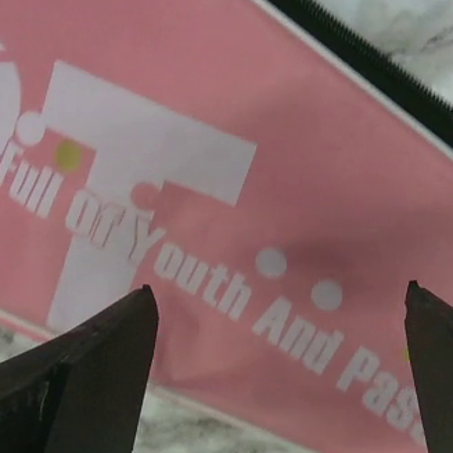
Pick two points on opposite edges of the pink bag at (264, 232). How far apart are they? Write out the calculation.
Real size ≈ 15.2 cm
Edges: (193, 400), (349, 33)
Size in pixels = √((349 − 193)² + (400 − 33)²) = 399 px
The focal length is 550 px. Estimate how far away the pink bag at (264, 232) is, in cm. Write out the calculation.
Depth = focal length × real size ÷ size in pixels = 550 × 15.2 ÷ 399 = 21.0 cm
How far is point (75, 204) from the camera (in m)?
0.207
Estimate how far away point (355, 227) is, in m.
0.197
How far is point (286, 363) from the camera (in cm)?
21.3
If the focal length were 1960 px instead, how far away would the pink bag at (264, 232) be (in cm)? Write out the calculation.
Depth = focal length × real size ÷ size in pixels = 1960 × 15.2 ÷ 399 = 74.7 cm
